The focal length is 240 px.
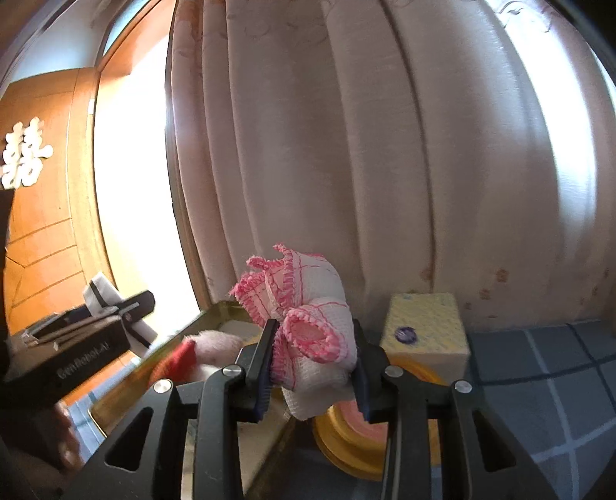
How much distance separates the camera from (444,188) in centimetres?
23.2

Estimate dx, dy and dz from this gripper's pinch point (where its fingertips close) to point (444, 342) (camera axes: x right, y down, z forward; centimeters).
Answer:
(12.7, 3.8, 6.4)

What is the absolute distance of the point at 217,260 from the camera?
1.163ft

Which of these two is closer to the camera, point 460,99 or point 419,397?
point 419,397

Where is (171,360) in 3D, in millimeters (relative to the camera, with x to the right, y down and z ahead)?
(-122, 84, 168)

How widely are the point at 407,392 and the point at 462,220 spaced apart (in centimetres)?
24.6

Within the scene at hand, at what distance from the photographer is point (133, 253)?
94.4 cm

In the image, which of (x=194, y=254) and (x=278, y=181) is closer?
(x=278, y=181)

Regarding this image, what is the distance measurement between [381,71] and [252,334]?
1.274ft

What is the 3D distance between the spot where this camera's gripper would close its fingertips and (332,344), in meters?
0.046

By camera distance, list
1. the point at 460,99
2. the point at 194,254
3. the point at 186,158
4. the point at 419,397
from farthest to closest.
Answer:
the point at 194,254 → the point at 186,158 → the point at 460,99 → the point at 419,397

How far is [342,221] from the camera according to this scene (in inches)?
11.23

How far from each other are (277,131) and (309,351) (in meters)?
0.253

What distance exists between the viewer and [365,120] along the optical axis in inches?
8.83

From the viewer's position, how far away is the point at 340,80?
0.688ft

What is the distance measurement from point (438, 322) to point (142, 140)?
118.8 centimetres

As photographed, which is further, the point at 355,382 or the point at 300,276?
the point at 300,276

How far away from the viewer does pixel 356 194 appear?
26.1cm

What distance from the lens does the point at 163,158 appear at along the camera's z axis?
16.28 inches

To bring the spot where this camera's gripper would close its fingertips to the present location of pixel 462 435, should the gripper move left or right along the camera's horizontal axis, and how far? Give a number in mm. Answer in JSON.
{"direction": "right", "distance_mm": 41}

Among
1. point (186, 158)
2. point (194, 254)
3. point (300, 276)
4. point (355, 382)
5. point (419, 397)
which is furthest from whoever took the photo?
point (194, 254)

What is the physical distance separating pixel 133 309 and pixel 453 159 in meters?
0.327

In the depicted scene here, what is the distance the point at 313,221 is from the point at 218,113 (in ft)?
0.647

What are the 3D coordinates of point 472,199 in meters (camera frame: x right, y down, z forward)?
(0.187, -0.075, 0.221)

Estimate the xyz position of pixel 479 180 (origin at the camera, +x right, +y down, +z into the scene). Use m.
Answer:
(0.192, -0.096, 0.208)

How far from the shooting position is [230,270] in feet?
1.177

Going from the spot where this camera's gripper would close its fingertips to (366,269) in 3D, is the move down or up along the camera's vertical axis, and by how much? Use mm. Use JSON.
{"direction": "up", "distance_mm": 31}
